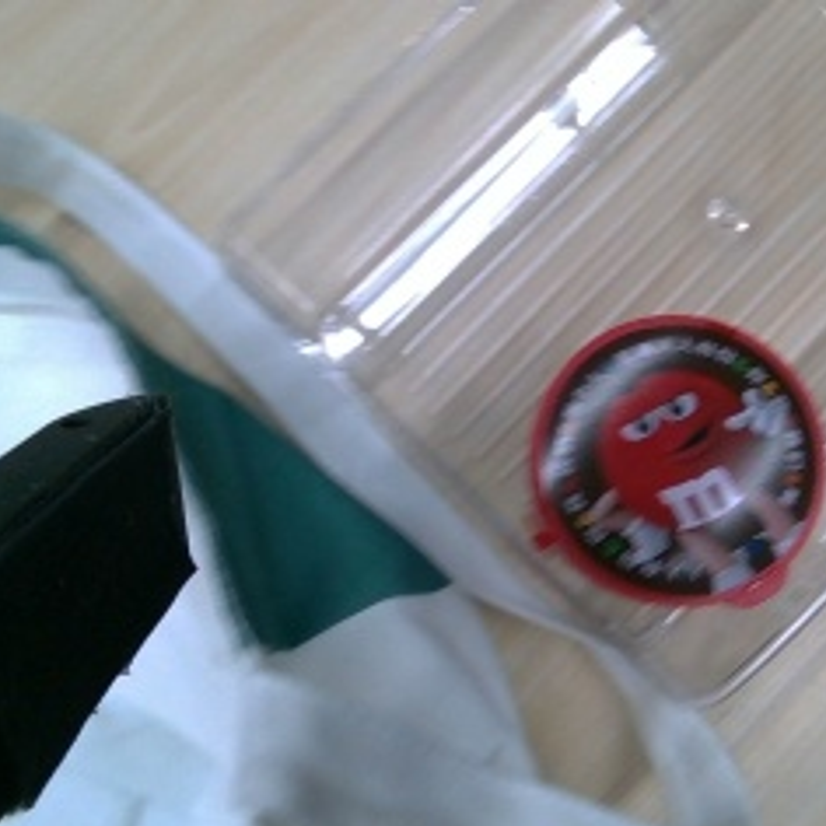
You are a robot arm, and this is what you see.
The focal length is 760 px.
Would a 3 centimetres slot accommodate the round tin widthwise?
no
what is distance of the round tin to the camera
approximately 16.4 centimetres
